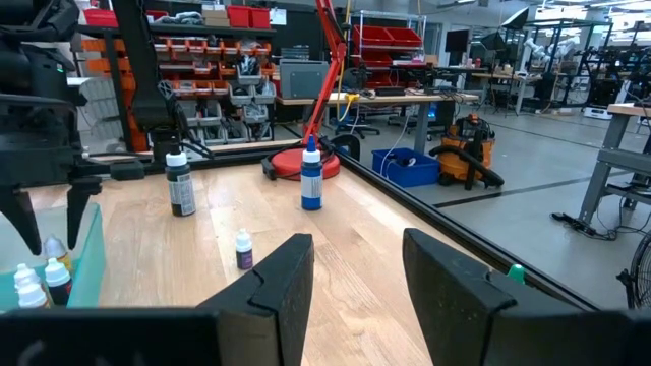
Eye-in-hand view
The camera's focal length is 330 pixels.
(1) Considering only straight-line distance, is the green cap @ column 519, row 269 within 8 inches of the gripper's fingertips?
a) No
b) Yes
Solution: b
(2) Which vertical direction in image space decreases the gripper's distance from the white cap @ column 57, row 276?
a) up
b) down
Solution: b
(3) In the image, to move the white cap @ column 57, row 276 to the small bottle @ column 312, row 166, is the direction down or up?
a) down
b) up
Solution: b
